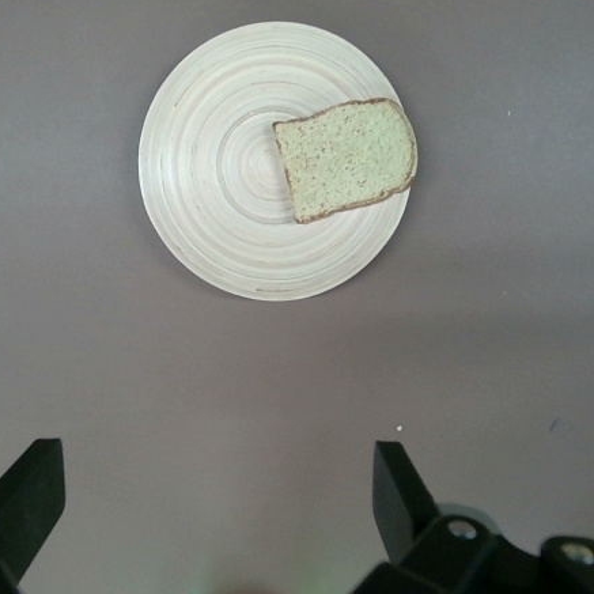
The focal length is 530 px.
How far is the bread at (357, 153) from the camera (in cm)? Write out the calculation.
Physical span ≈ 14.1 cm
Opposite edges: (285, 174), (414, 137)
Apparent span = sqrt((414 - 285)^2 + (174 - 137)^2) = 134 px
Depth = focal length * physical span / apparent span = 530 * 14.1 / 134 = 55.8 cm
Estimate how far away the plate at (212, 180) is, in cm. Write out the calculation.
Physical span ≈ 30.4 cm
Opposite edges: (257, 23), (285, 299)
Apparent span = sqrt((285 - 257)^2 + (299 - 23)^2) = 277 px
Depth = focal length * physical span / apparent span = 530 * 30.4 / 277 = 58.2 cm
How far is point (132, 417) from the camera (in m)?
0.675
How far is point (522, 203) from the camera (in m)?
0.609
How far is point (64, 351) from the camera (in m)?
0.667
